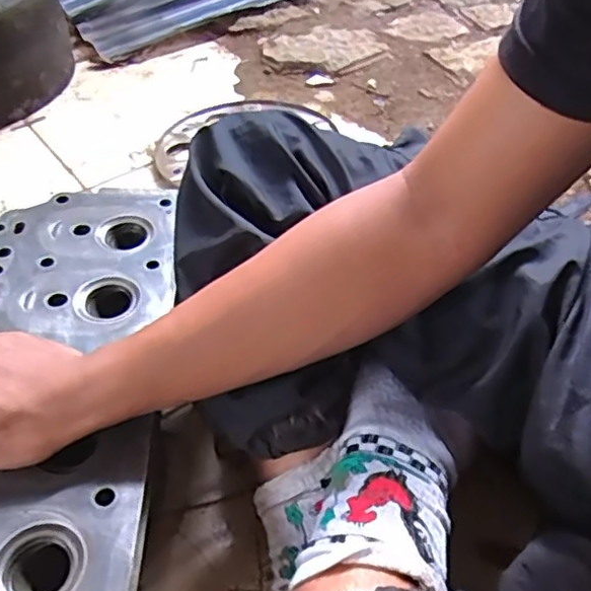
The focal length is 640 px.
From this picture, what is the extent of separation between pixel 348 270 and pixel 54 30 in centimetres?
87.4

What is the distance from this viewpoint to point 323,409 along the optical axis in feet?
1.498

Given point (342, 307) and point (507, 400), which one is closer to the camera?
point (342, 307)

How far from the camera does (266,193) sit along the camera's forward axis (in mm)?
499

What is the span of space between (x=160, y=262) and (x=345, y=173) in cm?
18.3

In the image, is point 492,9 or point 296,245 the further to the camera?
point 492,9

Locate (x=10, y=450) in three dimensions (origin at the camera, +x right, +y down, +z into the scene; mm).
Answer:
(-173, 93, 406)

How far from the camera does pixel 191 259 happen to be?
0.492 m

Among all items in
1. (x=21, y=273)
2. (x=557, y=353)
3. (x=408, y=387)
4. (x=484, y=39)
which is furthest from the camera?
(x=484, y=39)

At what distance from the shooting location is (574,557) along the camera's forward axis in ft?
1.185

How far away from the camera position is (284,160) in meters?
0.507

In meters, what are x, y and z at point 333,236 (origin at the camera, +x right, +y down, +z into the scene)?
(0.024, -0.037, 0.396)

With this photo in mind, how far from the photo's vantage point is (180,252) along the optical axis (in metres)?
0.494

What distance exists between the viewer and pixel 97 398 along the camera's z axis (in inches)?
16.01

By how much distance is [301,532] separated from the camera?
1.499 feet

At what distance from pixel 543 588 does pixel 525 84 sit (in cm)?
27.1

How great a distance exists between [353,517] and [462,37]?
1.036 m

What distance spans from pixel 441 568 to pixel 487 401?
114mm

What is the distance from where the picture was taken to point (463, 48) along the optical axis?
1.147 metres

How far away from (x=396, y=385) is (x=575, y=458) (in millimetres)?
140

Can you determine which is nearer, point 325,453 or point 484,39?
point 325,453

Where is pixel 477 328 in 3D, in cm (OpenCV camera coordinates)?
(13.3, 2.4, 45.8)

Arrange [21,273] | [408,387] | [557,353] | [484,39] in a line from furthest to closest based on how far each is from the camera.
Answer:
[484,39]
[21,273]
[408,387]
[557,353]
